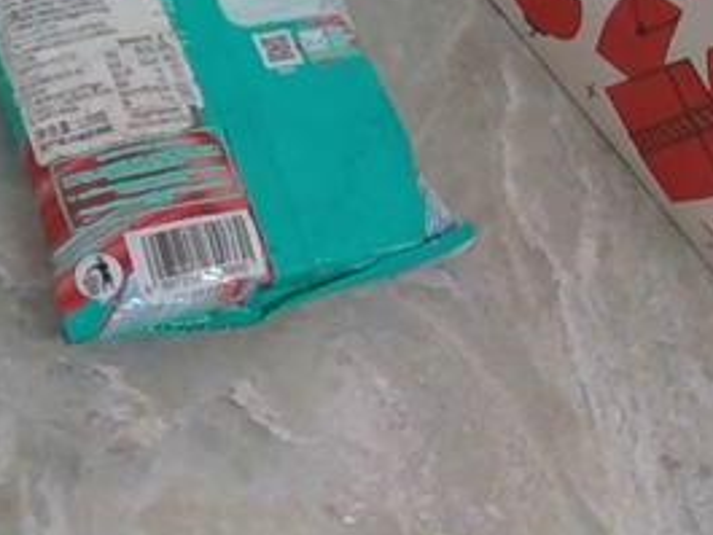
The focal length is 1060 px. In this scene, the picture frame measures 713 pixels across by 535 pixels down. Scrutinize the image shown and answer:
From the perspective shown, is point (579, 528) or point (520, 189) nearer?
point (579, 528)

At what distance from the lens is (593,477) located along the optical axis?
0.326 meters

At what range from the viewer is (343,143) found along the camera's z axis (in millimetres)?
306

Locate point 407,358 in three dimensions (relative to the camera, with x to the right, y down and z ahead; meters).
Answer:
(0.014, 0.027, 0.317)

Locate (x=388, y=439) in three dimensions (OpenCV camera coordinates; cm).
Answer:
(0.9, 4.9, 30.1)

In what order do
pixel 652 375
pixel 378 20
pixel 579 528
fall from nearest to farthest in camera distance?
pixel 579 528 < pixel 652 375 < pixel 378 20

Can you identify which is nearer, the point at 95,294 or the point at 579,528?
the point at 95,294

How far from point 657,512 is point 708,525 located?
0.019 m

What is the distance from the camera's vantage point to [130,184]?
10.60 inches

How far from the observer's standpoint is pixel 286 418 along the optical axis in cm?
29.0

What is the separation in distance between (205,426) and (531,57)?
203 millimetres

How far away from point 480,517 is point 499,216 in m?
0.106

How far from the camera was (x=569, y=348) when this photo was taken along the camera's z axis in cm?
34.6

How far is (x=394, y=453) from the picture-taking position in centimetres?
29.9

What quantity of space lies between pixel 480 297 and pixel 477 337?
0.015 meters

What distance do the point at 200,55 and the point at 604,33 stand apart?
0.144 m

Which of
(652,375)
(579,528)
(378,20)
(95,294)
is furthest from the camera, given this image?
(378,20)

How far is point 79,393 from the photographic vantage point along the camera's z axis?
26.6 centimetres

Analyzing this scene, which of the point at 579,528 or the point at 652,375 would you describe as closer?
the point at 579,528

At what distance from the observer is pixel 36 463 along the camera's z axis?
25.3 centimetres

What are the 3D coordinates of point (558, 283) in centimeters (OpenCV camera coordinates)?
(6.5, 0.6, 35.8)

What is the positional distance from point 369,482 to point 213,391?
1.97 inches

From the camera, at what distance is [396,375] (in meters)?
0.312
